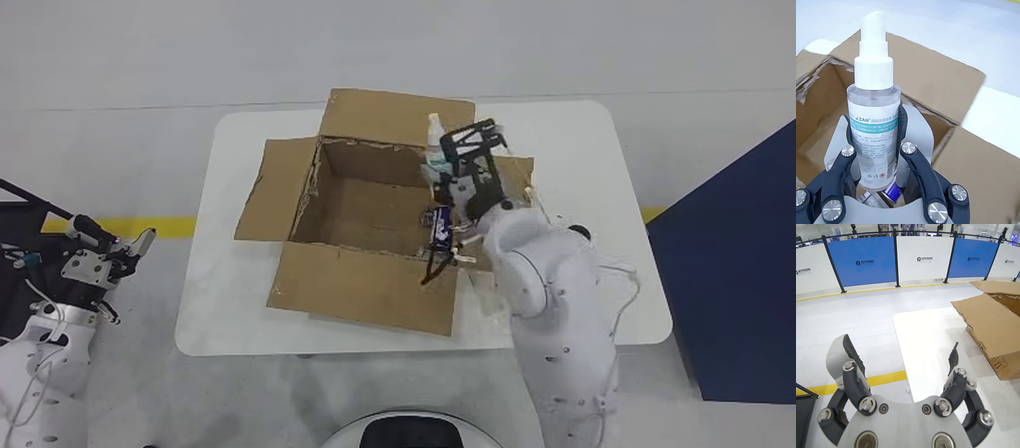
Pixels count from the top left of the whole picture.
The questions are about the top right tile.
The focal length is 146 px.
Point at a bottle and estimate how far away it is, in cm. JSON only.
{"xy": [873, 100], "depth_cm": 9.4}
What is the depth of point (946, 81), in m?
0.258
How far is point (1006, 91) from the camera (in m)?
1.189
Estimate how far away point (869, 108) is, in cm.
9.5
